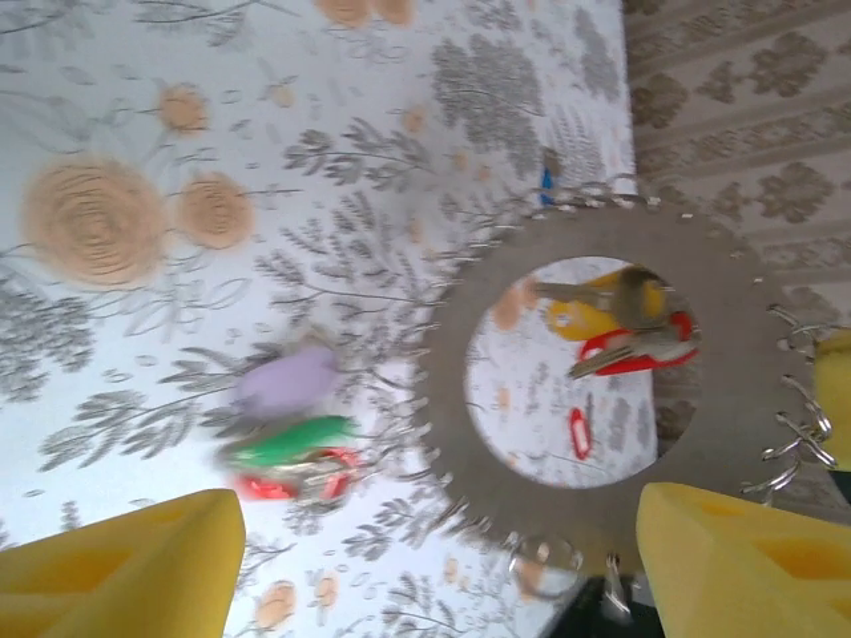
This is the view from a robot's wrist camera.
sideways move needed to align with the red-tagged key near (580, 428) in centimetres?

Right: 13.3 cm

my fingertips and the silver key near (660, 344): how far apart in centimetres?

Approx. 14.0 cm

From the jaws, how far left or right is the green-tagged key near (287, 445) in centimetres?

Left: 5.8 cm

Quick check: fingertips to the red-tagged key near (580, 428), along the approach axis, how far in centimetres?

Approx. 30.9 cm

Ignoring left-right and up-down, how far ahead of the fingers along the tool axis is the green-tagged key near (287, 445) in centimetres?

Approx. 9.1 cm

